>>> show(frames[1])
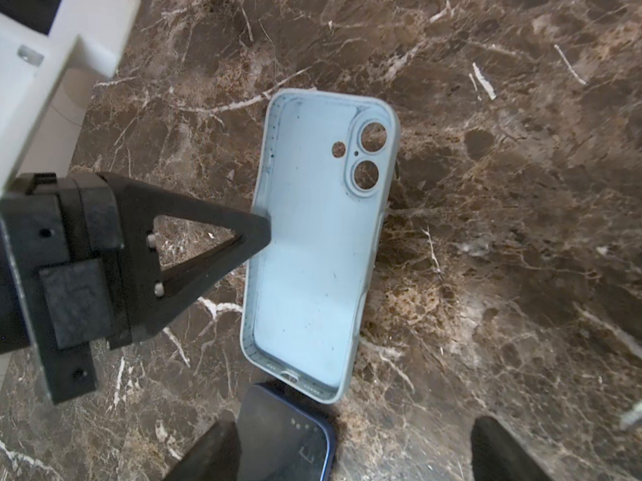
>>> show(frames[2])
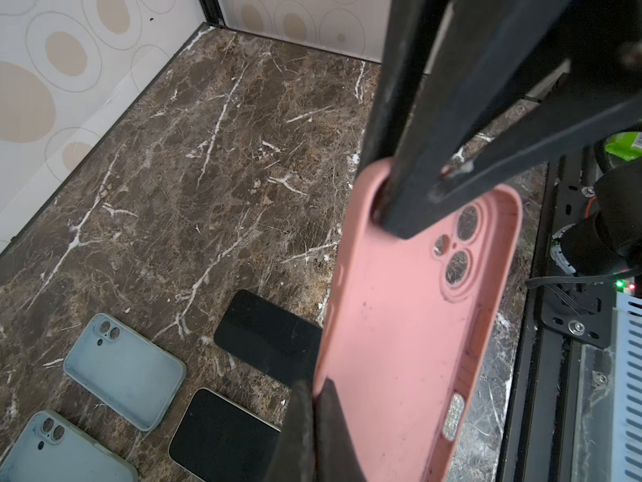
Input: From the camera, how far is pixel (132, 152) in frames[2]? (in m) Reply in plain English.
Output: About 0.464 m.
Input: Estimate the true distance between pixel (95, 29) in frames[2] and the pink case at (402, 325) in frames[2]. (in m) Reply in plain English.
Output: Around 0.658 m.
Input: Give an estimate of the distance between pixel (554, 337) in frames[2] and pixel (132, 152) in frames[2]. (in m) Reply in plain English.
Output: 0.664 m
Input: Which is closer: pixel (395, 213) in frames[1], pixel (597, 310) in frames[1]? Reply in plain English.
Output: Pixel (597, 310) in frames[1] is in front.
